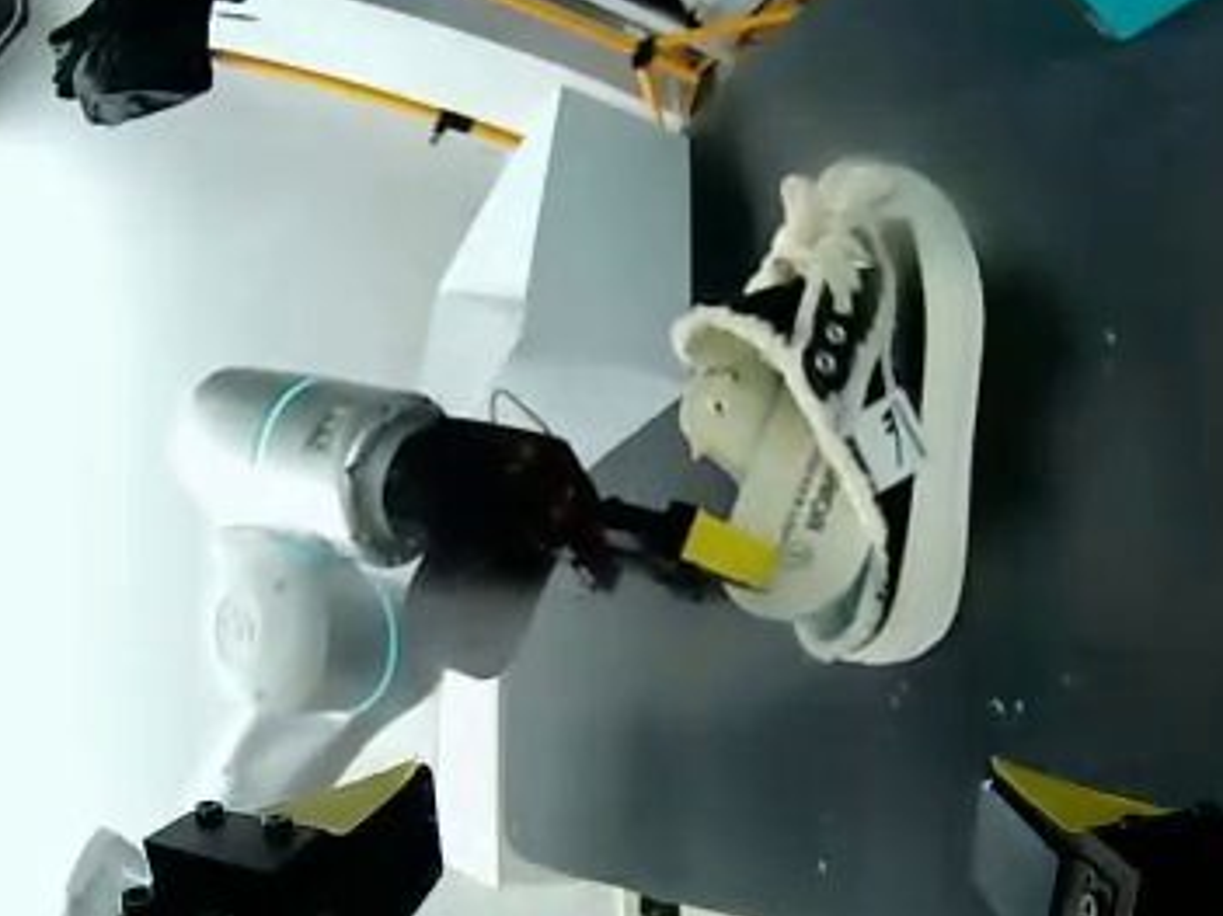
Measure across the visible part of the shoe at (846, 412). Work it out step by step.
Real span: about 13.8 cm
Edges: (681, 412), (973, 412)
Span in the image = 973 - 681 = 292 px
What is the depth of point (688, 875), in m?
0.453
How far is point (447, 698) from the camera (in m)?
1.518
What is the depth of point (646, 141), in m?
0.614
